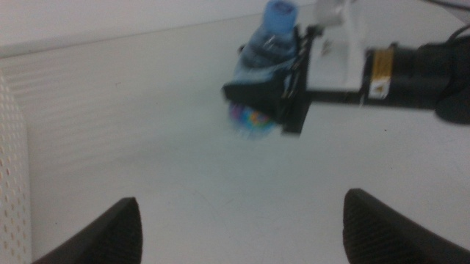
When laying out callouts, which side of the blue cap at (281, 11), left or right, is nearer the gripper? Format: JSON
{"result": "left"}

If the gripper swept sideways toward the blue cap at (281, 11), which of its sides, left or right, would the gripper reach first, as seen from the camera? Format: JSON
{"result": "left"}

